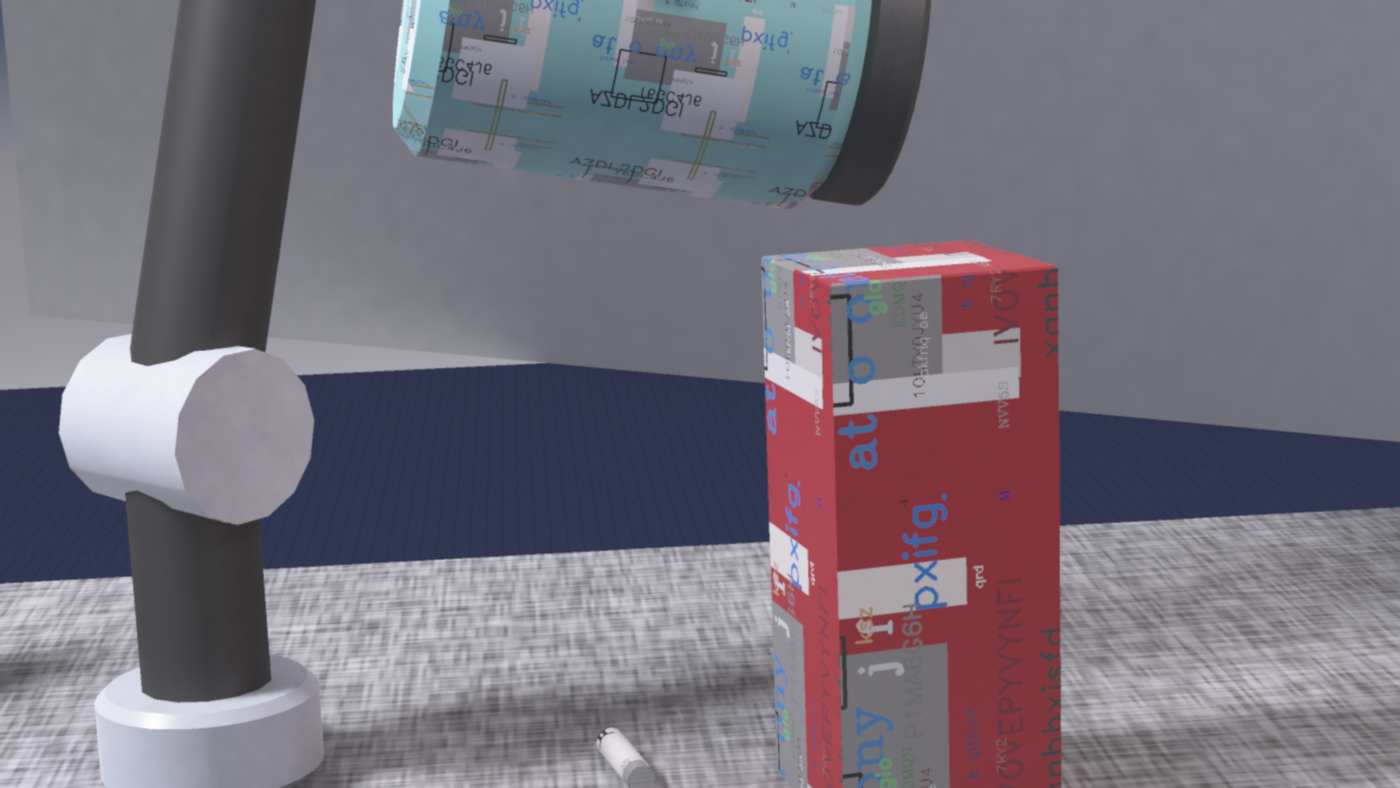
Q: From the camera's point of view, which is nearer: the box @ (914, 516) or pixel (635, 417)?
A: The box @ (914, 516).
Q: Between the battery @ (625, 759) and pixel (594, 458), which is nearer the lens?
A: The battery @ (625, 759).
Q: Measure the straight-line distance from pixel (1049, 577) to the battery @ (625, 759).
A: About 0.167 m.
